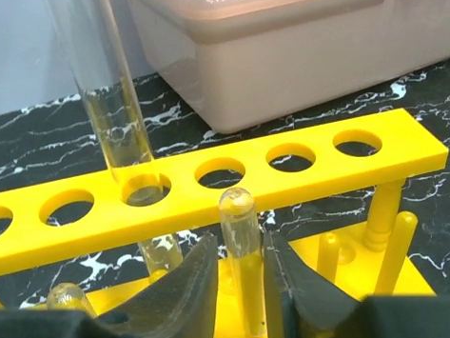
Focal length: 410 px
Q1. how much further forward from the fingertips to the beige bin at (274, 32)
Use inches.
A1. Approx. 7.8 in.

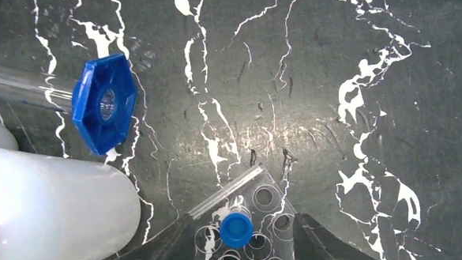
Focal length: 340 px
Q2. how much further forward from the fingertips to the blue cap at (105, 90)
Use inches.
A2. Approx. 2.8 in.

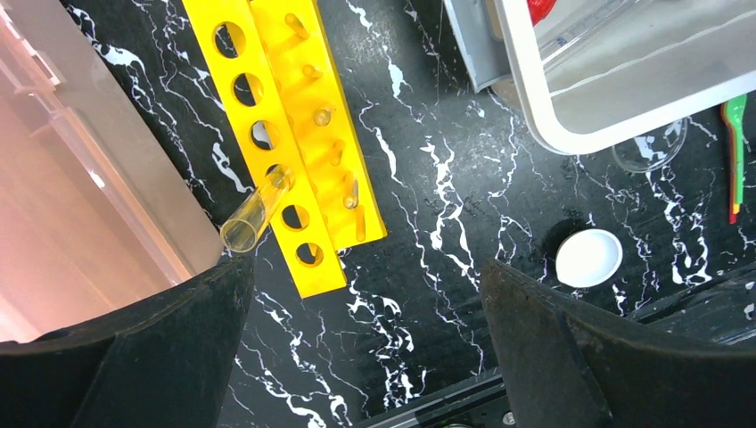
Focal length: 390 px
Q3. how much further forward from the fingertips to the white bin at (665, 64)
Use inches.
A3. Approx. 7.2 in.

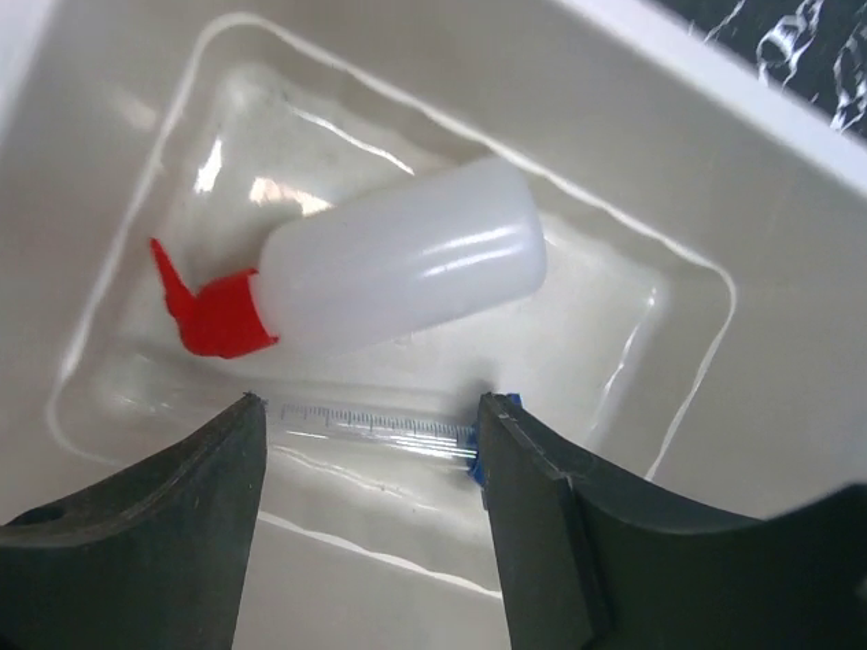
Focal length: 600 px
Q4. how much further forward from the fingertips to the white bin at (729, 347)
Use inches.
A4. Approx. 3.2 in.

